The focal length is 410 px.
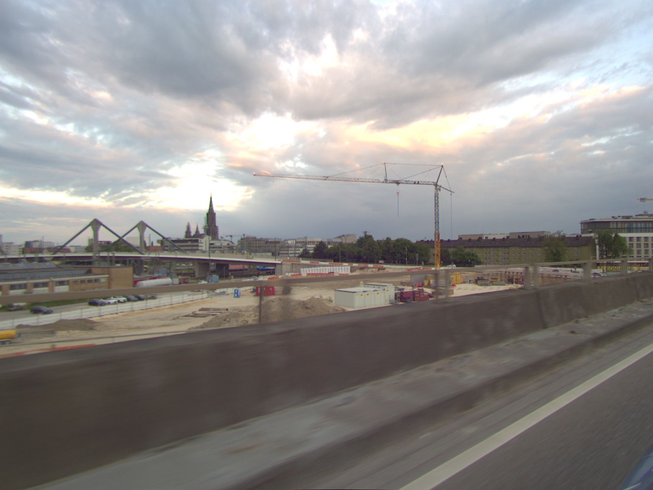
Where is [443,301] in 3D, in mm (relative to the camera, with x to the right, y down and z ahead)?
(21633, 10100, 73811)

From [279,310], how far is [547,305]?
4335 cm

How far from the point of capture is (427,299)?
7916cm

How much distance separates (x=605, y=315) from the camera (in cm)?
696

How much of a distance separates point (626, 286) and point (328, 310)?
4126 cm

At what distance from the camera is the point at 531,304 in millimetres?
5912

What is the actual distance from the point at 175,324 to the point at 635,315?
205 ft

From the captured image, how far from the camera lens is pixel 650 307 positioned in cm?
796

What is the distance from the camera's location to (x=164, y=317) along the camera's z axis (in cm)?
7697

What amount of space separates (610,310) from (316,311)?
4208 cm

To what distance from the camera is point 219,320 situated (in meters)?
48.3

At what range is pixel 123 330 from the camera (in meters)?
57.7

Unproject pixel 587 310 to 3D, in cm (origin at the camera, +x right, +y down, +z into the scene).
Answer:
(474, 116, 717)

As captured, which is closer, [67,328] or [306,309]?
[306,309]

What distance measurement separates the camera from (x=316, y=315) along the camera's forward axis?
1897 inches

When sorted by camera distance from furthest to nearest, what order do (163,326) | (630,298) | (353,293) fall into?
(353,293) > (163,326) > (630,298)

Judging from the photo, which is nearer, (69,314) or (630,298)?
(630,298)

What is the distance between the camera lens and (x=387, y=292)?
247 ft

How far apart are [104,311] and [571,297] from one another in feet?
286

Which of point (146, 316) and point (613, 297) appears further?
point (146, 316)

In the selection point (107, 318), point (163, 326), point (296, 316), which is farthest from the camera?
point (107, 318)

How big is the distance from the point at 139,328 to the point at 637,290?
198 feet

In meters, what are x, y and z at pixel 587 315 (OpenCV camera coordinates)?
(4.62, 1.20, 6.99)
